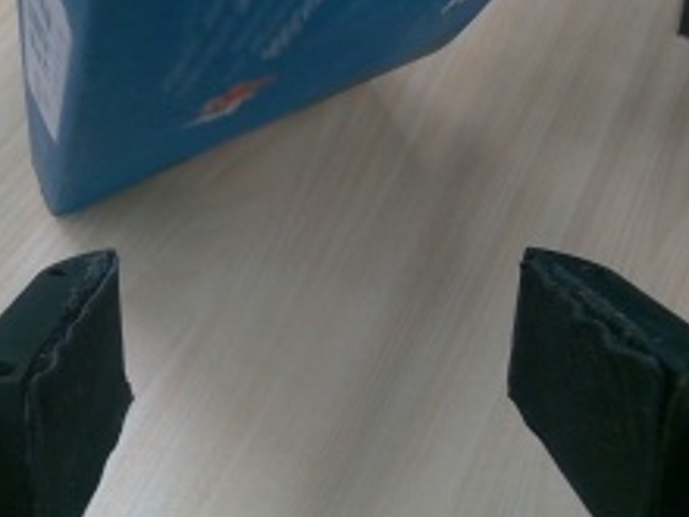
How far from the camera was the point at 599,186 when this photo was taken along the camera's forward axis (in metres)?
0.35

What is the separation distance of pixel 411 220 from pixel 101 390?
0.799ft

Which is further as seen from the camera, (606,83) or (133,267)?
(606,83)

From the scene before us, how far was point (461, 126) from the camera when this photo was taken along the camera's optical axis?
0.35 m

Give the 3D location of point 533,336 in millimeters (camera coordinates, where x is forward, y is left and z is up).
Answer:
(88, -23, -10)

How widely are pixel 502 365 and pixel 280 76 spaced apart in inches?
5.96

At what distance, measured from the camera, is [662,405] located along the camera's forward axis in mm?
69

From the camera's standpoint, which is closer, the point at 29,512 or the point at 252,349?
the point at 29,512

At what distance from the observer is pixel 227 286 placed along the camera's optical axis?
0.942 feet

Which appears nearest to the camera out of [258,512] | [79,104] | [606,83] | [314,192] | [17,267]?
[79,104]

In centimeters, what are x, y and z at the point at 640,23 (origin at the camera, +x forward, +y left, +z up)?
(40.2, -16.3, 13.1)

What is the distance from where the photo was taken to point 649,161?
35.9 cm

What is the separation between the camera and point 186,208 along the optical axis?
0.985 feet

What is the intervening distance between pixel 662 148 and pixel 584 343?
1.051 feet

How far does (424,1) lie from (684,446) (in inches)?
7.66

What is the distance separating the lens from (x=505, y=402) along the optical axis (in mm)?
288

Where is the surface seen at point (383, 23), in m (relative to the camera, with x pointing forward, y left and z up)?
(0.235, -0.012, 0.080)

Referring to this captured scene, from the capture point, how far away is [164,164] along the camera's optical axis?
10.90 inches

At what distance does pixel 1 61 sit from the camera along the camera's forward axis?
0.32 m

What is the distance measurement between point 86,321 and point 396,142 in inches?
10.62

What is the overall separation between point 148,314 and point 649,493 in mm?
232

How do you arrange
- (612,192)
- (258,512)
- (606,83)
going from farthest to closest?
1. (606,83)
2. (612,192)
3. (258,512)

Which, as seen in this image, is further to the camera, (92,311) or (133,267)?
(133,267)
